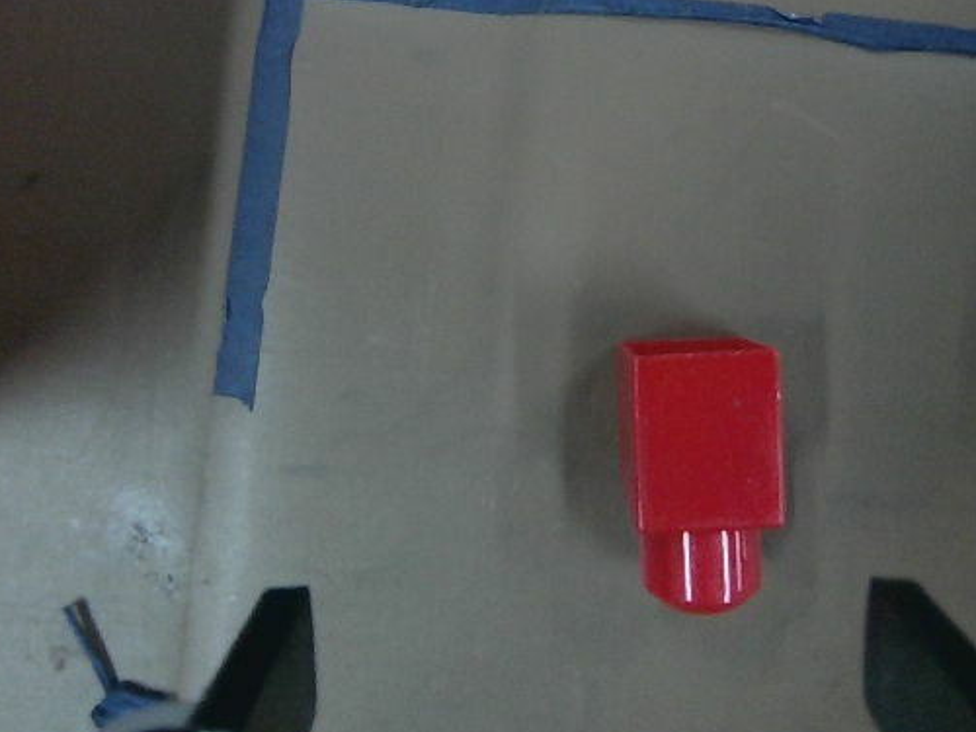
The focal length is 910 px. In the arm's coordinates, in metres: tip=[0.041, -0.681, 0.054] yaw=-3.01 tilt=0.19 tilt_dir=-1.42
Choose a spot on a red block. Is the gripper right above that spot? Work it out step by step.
Red block: pixel (701, 399)
Going straight down, the gripper lands at: (568, 533)
Gap right in the picture ≈ 0.027 m
Gap up in the picture ≈ 0.034 m
Picture right, in the arm's axes = (cos(yaw), sin(yaw)) = (cos(-3.01), sin(-3.01)) = (-0.991, -0.131)
Picture up, in the arm's axes = (-sin(yaw), cos(yaw)) = (0.131, -0.991)
Move = gap right × picture right + gap up × picture up = 0.027 × (-0.991, -0.131) + 0.034 × (0.131, -0.991) = (-0.022, -0.037) m
New position = tip + move = (0.041, -0.681) + (-0.022, -0.037) = (0.019, -0.718) m
Length of the move = √((-0.022)² + (-0.037)²) = 0.043 m
Lined up (within 0.02 m)? 0.043 ≥ 0.02, so no
